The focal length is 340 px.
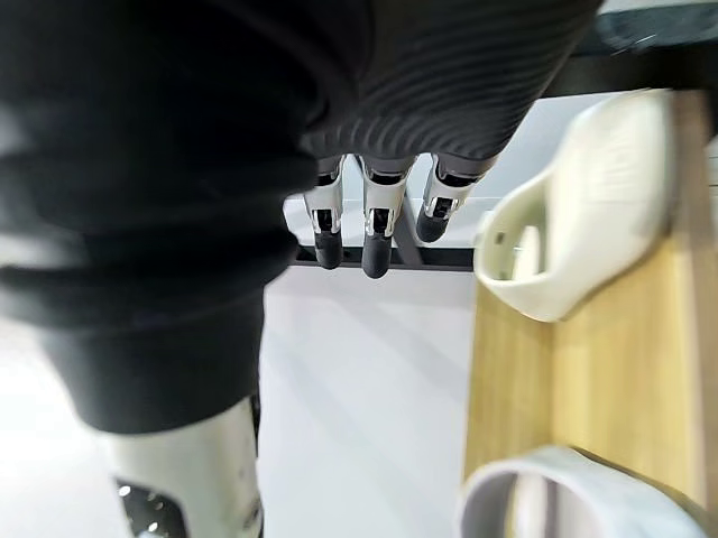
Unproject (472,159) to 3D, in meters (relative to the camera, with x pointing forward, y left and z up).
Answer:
(0.093, -0.034, 0.034)

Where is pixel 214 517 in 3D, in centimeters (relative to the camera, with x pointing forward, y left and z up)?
(5.6, 2.2, -3.9)

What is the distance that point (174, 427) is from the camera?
5.0 cm

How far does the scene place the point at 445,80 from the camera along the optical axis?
59 mm

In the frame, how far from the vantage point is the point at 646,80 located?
0.536ft

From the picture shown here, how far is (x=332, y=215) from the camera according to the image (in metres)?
0.145

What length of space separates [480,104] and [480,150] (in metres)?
0.021

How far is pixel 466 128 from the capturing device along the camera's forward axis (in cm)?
7.5

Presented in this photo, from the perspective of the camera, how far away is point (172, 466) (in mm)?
51

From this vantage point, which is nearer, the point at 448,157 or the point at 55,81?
the point at 55,81

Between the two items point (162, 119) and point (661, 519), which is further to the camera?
point (661, 519)

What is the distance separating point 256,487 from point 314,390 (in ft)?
1.349

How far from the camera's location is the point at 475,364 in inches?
13.80

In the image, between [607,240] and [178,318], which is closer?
[178,318]

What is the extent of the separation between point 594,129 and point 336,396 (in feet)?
1.276

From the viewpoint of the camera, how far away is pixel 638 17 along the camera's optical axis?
0.508 ft

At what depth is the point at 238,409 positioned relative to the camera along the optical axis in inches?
2.22

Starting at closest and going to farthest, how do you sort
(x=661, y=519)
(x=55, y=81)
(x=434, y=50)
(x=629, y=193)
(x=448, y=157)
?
(x=55, y=81) < (x=434, y=50) < (x=448, y=157) < (x=661, y=519) < (x=629, y=193)

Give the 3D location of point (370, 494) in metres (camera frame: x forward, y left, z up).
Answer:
(0.401, -0.025, -0.252)

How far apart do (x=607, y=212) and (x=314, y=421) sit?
39.9 centimetres

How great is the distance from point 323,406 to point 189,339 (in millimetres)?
430

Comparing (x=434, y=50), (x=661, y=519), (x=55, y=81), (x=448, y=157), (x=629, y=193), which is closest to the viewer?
(x=55, y=81)
